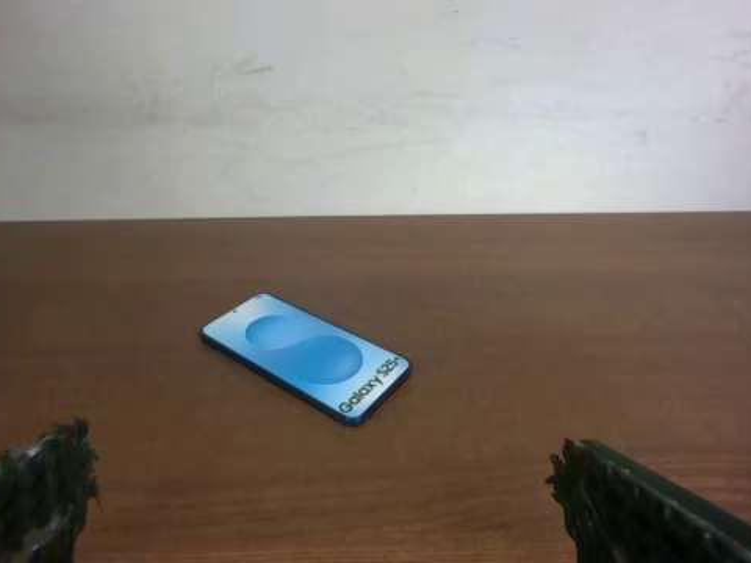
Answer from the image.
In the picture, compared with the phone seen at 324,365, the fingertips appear lower.
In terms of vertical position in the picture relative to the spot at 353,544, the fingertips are further up.
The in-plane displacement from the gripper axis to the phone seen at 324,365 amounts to 0.6 cm to the left and 14.7 cm down.
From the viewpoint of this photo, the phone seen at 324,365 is 37.5 cm away.
